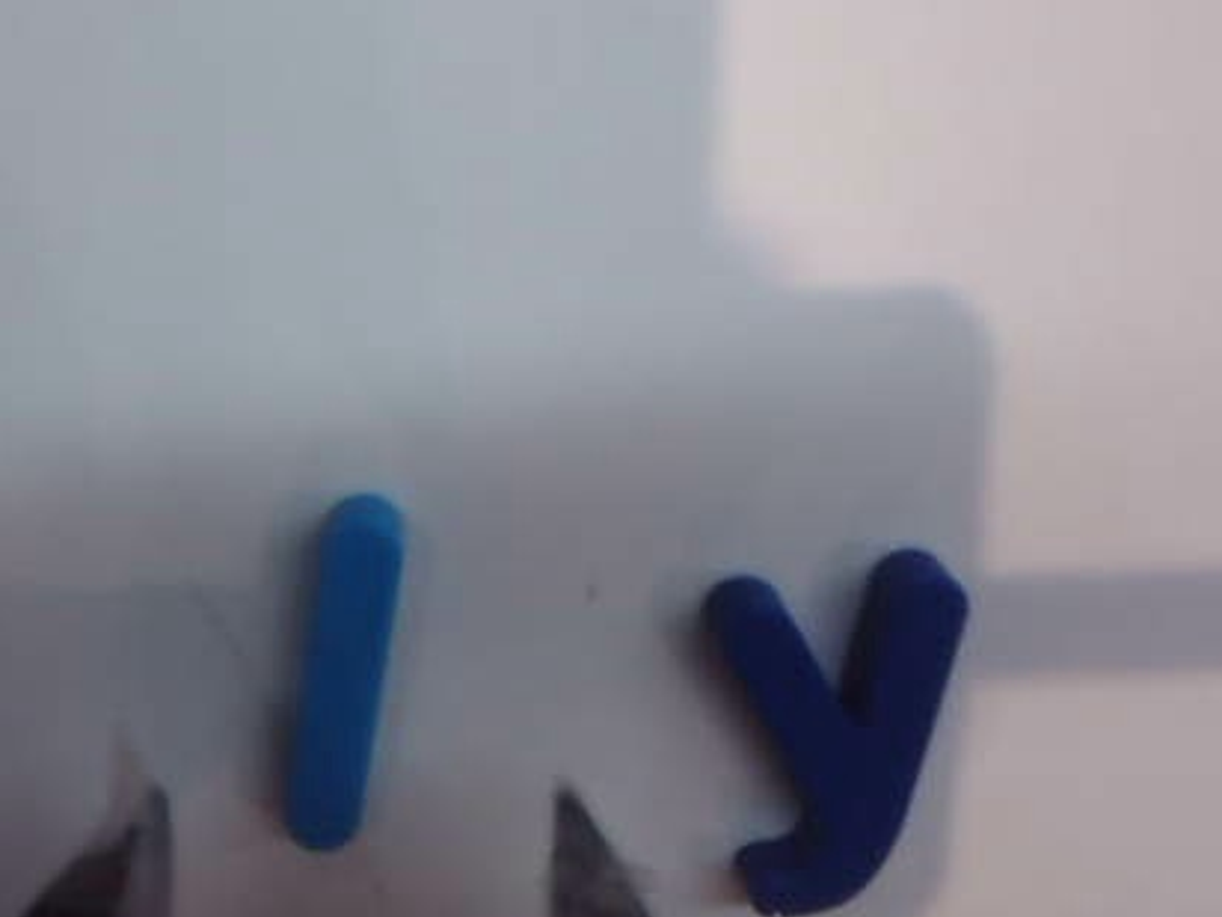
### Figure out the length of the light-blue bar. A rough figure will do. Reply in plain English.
0.03 m.

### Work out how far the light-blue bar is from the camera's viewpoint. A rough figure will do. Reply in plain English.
Depth: 0.12 m.

